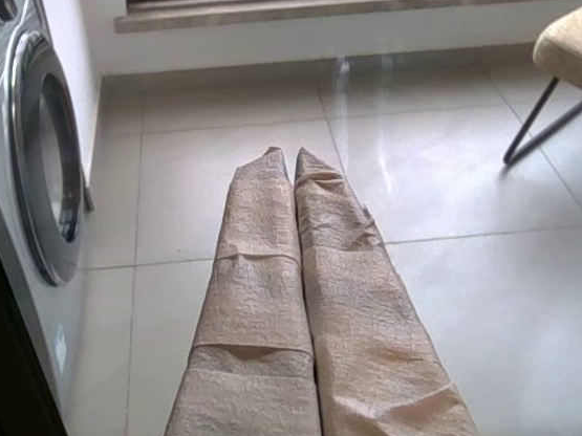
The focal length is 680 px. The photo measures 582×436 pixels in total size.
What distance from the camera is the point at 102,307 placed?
4.942 ft

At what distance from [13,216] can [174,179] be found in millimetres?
841

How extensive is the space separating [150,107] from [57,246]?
0.952 meters

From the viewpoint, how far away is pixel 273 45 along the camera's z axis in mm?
2109

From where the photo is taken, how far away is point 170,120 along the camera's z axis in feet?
6.655

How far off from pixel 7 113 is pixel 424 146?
121.3 centimetres

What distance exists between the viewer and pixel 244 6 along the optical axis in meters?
1.999

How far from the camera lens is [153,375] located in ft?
4.497

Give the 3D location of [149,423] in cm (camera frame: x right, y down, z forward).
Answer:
(-27.4, 39.9, 130.9)

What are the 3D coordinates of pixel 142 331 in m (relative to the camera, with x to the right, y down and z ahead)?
(-0.324, 0.249, 1.472)

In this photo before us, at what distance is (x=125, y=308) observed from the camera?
4.974 feet

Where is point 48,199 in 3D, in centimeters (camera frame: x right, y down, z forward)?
(-42.2, -3.1, 116.9)

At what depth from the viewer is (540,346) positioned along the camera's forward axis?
1.406m

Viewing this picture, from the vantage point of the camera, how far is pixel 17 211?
3.365ft

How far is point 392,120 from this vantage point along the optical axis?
2.013 m
